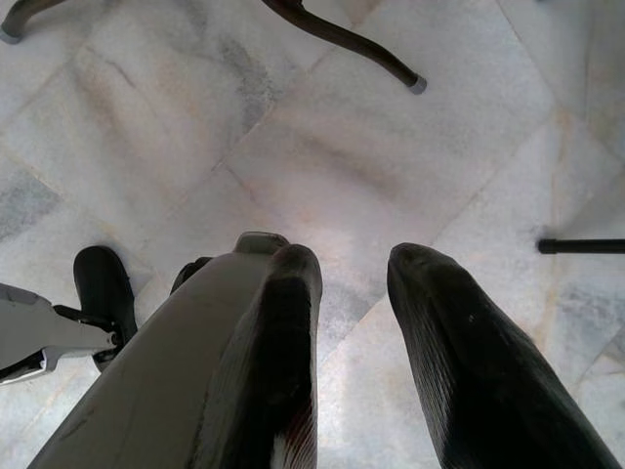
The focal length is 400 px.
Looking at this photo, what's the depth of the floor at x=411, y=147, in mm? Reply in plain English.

In this image, the depth of the floor at x=411, y=147 is roughly 634 millimeters.

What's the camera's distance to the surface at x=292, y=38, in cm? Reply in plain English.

Measured from the camera, the surface at x=292, y=38 is 62.4 centimeters away.

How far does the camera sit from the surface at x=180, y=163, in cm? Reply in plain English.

The surface at x=180, y=163 is at a depth of 61.2 centimeters.

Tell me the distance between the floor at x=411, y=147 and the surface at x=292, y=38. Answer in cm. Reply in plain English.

The floor at x=411, y=147 and the surface at x=292, y=38 sit about 25.8 centimeters from each other.

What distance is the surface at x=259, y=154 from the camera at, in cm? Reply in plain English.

From the viewpoint of this photo, the surface at x=259, y=154 is 62.0 centimeters away.

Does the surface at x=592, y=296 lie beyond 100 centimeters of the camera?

no

